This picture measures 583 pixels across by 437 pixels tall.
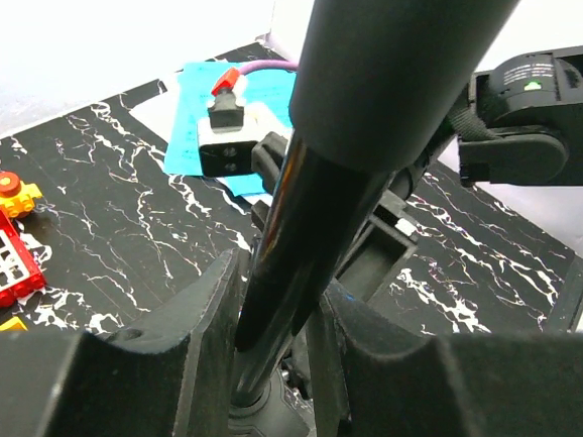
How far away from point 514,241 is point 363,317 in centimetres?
62.4

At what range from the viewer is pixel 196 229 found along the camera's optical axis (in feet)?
1.672

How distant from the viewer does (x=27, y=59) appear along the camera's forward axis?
0.504 metres

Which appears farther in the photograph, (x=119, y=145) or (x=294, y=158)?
(x=119, y=145)

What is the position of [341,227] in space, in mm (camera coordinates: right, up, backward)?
(10, -2, -82)

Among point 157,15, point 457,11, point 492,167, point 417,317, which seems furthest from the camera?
point 157,15

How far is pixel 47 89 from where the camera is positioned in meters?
0.548

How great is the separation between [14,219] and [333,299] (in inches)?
19.80

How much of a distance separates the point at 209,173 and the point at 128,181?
0.307 meters

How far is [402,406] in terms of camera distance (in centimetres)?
4.2

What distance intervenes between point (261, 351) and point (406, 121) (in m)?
0.090

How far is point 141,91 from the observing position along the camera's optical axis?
0.654m

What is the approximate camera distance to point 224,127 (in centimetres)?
25.6

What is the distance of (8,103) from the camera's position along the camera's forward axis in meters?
0.517

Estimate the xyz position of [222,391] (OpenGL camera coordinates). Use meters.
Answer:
(-0.016, -0.041, -0.093)

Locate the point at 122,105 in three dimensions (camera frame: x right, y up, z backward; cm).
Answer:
(-27.2, 18.2, -62.3)

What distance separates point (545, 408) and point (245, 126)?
0.246 metres

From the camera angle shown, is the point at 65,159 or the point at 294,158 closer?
the point at 294,158

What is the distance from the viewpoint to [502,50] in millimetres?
582

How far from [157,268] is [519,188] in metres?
0.578

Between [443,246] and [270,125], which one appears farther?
[443,246]

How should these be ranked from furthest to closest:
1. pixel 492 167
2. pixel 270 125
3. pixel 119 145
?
1. pixel 119 145
2. pixel 270 125
3. pixel 492 167

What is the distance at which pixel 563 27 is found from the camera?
0.525m
